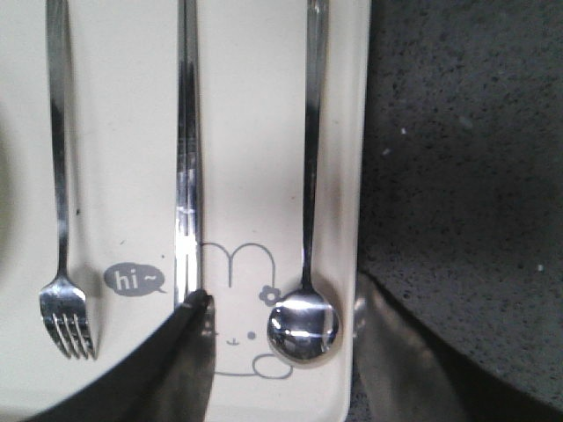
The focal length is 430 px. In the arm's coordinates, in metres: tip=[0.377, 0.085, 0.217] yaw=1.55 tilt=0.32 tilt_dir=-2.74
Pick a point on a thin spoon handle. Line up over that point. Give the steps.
Thin spoon handle: pixel (319, 50)
Spot straight below the gripper: (315, 250)
Gap right in the image ≈ 0.005 m
Gap up in the image ≈ 0.096 m
Image right, in the arm's axes = (cos(yaw), sin(yaw)) = (cos(1.55), sin(1.55)) = (0.021, 1.000)
Image up, in the arm's axes = (-sin(yaw), cos(yaw)) = (-1.000, 0.021)
Move = gap right × image right + gap up × image up = 0.005 × (0.021, 1.000) + 0.096 × (-1.000, 0.021) = (-0.096, 0.007) m
Goal = tip + move = (0.377, 0.085) + (-0.096, 0.007) = (0.281, 0.092) m
Distance to move = √((-0.096)² + 0.007²) = 0.096 m
Already lined up (within 0.02 m)? 0.096 ≥ 0.02, so no
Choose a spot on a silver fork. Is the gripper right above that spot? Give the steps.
Silver fork: pixel (62, 299)
Spot straight below the gripper: (315, 250)
Gap right in the image ≈ -0.123 m
Gap up in the image ≈ -0.020 m
Image right, in the arm's axes = (cos(yaw), sin(yaw)) = (cos(1.55), sin(1.55)) = (0.021, 1.000)
Image up, in the arm's axes = (-sin(yaw), cos(yaw)) = (-1.000, 0.021)
Move = gap right × image right + gap up × image up = -0.123 × (0.021, 1.000) + (-0.020) × (-1.000, 0.021) = (0.017, -0.123) m
Goal = tip + move = (0.377, 0.085) + (0.017, -0.123) = (0.394, -0.038) m
Distance to move = √(0.017² + (-0.123)²) = 0.124 m
Lined up (within 0.02 m)? 0.124 ≥ 0.02, so no
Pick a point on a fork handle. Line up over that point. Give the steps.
Fork handle: pixel (55, 85)
Spot straight below the gripper: (315, 250)
Gap right in the image ≈ -0.125 m
Gap up in the image ≈ 0.085 m
Image right, in the arm's axes = (cos(yaw), sin(yaw)) = (cos(1.55), sin(1.55)) = (0.021, 1.000)
Image up, in the arm's axes = (-sin(yaw), cos(yaw)) = (-1.000, 0.021)
Move = gap right × image right + gap up × image up = -0.125 × (0.021, 1.000) + 0.085 × (-1.000, 0.021) = (-0.088, -0.123) m
Goal = tip + move = (0.377, 0.085) + (-0.088, -0.123) = (0.289, -0.038) m
Distance to move = √((-0.088)² + (-0.123)²) = 0.151 m
Already lined up (within 0.02 m)? 0.151 ≥ 0.02, so no
